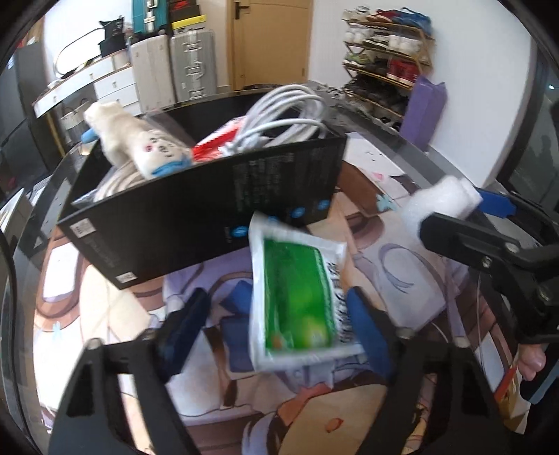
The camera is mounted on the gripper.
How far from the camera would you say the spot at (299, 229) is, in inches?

6.5

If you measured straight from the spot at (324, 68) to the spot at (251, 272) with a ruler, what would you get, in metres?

2.470

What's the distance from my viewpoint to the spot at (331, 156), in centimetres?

12.5

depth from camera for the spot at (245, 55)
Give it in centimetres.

161.1

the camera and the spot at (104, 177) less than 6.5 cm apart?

No

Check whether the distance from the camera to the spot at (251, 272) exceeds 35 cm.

No

